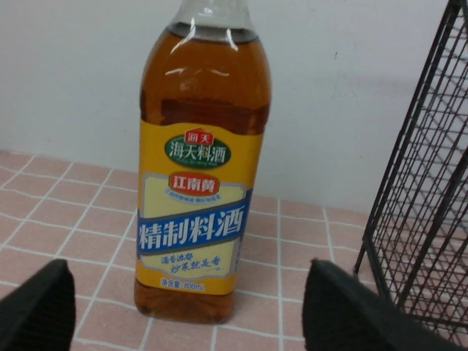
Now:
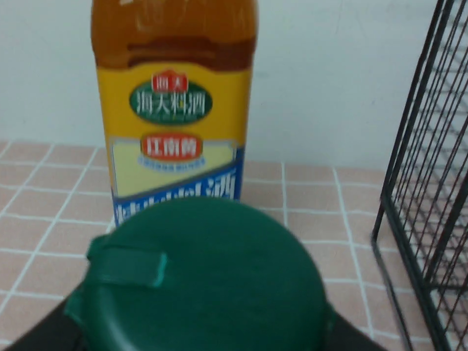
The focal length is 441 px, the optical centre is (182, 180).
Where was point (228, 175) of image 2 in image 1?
[237, 210]
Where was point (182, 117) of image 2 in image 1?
[205, 163]
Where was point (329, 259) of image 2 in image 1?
hidden
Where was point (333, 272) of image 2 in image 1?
hidden
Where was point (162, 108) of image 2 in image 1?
[190, 155]
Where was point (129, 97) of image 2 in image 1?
[165, 145]
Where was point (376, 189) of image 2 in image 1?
[359, 230]
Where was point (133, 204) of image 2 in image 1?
[155, 224]
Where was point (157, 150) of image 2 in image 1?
[181, 185]
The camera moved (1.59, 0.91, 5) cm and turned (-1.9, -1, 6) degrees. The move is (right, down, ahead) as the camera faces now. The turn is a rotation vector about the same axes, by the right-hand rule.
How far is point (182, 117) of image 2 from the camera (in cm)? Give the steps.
In image 1: (205, 163)
Lens distortion: small
Corrected for the turn = (205, 163) rotated by (1.9, 1, -6) degrees = (210, 146)
Disparity in y = 146 - 117 = 29 px
Pixels from centre = 146 - 180 = -34 px
Depth = (focal length × move down - pixels from centre × move ahead) / disparity = (441 × 0.91 - (-34) × 5) / 29 = (401.31 - (-170)) / 29 = 571.31 / 29 = 19.7 cm
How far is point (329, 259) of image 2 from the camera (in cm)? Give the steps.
In image 1: hidden, so can't triangulate
Depth by eye ≈ 33.8 cm
